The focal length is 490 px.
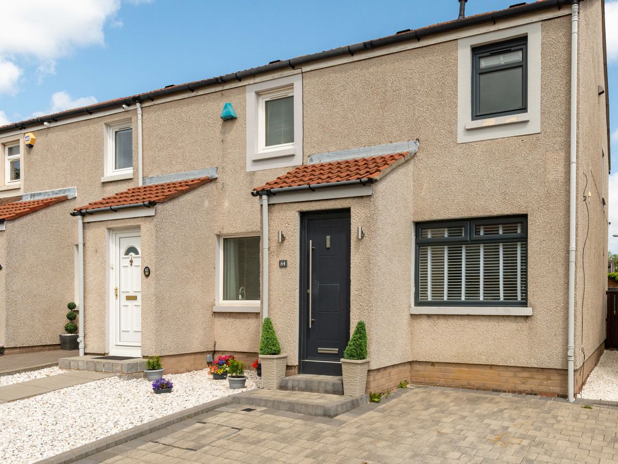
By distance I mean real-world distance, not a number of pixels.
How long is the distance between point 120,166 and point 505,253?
9.89m

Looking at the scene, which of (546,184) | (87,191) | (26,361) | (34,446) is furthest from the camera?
(87,191)

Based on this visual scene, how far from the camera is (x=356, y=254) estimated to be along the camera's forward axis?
7.45 meters

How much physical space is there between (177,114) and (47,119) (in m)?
4.61

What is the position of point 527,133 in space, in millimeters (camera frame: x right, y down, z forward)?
(3494, -1582, 7443)

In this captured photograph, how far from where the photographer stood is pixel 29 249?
12676 mm

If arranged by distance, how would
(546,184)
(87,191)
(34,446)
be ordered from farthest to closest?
(87,191), (546,184), (34,446)

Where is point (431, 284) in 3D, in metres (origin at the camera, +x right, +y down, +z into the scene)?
(2.14, 0.92, 8.17)

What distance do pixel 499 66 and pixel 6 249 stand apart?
11.2 meters

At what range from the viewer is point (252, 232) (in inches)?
409

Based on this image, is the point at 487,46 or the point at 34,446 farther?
the point at 487,46

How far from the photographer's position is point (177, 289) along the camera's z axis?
10026 millimetres

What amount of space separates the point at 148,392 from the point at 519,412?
5846mm

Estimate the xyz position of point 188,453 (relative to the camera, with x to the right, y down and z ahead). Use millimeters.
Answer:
(-1292, 2447, 5482)

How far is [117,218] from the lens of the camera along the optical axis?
10.6m

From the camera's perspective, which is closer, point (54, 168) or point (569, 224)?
point (569, 224)

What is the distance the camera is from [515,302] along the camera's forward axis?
734cm

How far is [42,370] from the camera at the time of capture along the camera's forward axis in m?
10.6

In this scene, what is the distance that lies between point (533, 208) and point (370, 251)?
2.68 meters

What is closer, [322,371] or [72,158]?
[322,371]

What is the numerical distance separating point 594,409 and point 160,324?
766 cm

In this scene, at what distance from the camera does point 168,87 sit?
12.1 m

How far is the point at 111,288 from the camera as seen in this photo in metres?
10.6
